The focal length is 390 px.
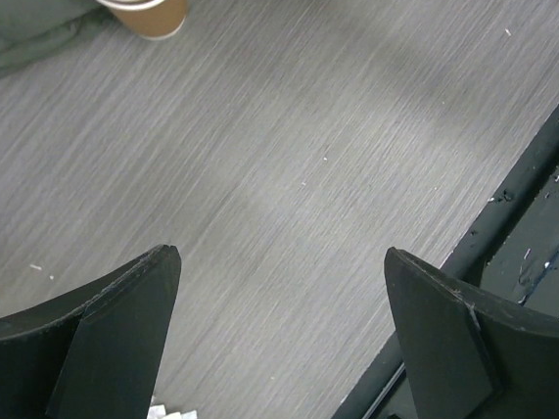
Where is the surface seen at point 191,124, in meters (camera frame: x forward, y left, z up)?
(0.388, 0.088, 0.085)

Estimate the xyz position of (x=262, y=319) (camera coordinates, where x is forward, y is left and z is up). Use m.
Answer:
(0.396, 0.017, -0.113)

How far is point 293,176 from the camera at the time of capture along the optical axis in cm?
39.7

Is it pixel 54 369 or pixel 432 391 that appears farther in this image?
pixel 432 391

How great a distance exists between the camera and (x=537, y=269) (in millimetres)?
420

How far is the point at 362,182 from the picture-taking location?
1.323 feet

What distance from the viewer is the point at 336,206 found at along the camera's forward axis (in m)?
0.401

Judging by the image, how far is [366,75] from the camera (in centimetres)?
40.2

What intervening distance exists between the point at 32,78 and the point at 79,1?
8.9 cm

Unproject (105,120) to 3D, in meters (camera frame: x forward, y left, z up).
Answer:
(0.381, 0.172, 0.087)

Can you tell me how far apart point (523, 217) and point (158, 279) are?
1.407ft

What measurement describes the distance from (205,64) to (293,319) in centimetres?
27.6

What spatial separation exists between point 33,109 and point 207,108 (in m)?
0.166

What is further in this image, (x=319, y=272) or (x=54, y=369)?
(x=319, y=272)

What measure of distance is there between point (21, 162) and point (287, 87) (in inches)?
10.67

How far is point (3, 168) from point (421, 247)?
1.405 feet

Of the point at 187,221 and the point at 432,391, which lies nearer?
the point at 432,391

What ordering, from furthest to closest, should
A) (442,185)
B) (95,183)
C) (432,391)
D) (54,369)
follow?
1. (442,185)
2. (95,183)
3. (432,391)
4. (54,369)

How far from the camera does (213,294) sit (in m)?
0.392

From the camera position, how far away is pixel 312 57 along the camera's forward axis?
397 mm

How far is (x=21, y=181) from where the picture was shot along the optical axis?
14.76 inches

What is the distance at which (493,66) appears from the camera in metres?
0.414

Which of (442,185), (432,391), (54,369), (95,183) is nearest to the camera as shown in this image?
(54,369)
